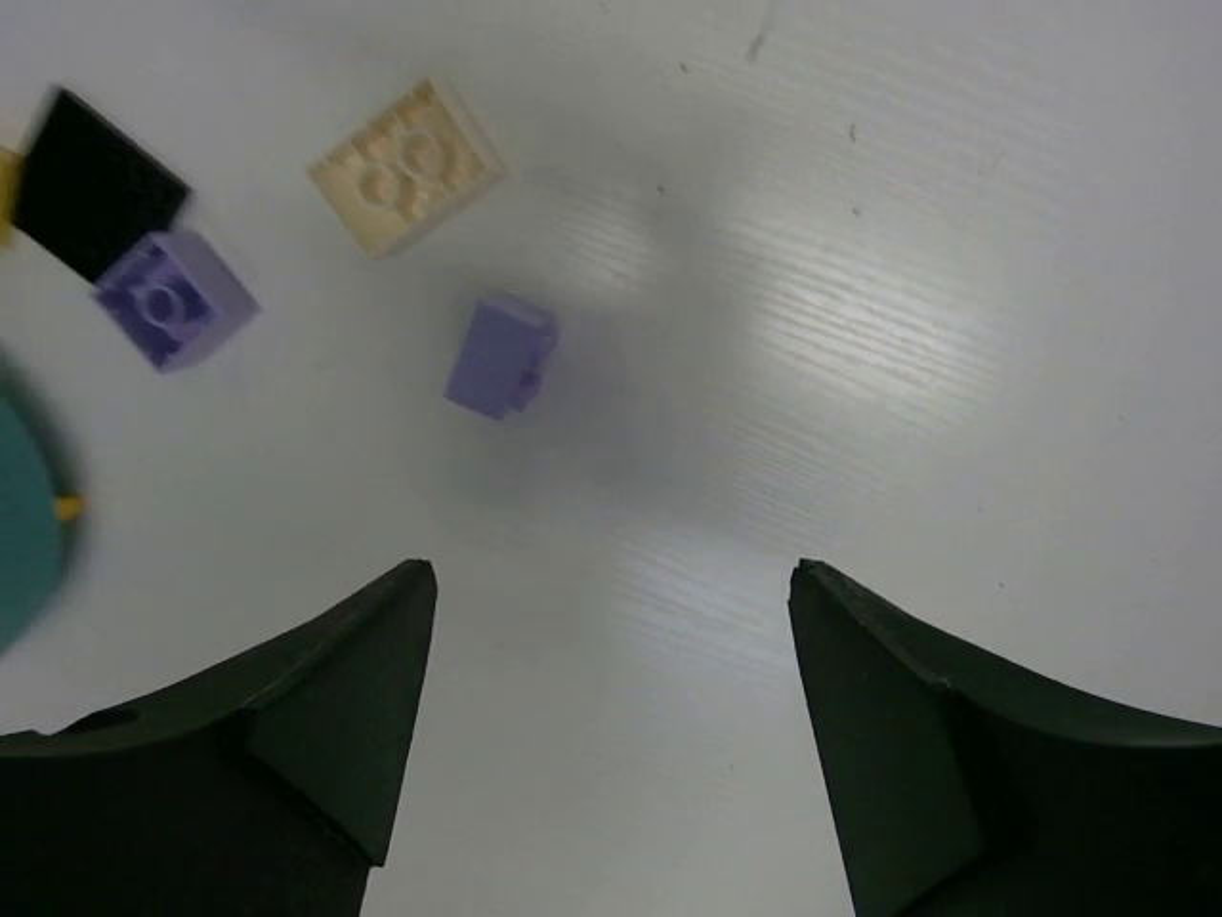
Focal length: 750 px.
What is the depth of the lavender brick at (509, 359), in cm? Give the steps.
Real size ≈ 2.6 cm
Opposite edges: (464, 341), (540, 372)
Size in the image = √((540 − 464)² + (372 − 341)²) = 82 px
Depth = focal length × real size ÷ size in the image = 750 × 2.6 ÷ 82 = 23.8 cm
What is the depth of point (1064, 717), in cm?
7.2
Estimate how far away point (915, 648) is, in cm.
9.7
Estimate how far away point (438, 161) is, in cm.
21.4
